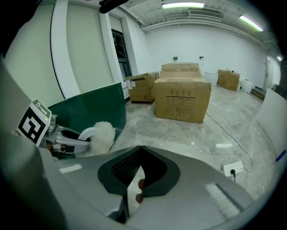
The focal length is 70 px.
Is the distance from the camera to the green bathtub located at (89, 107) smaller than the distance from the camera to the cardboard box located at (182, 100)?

yes

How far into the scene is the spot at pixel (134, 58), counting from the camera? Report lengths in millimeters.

about 1561 millimeters

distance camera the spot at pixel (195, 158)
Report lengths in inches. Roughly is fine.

about 15 inches

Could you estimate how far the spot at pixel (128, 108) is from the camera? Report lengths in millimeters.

about 1226 millimeters

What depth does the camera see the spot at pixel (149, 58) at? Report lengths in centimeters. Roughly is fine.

about 224 centimeters

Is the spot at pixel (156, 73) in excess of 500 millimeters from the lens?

yes

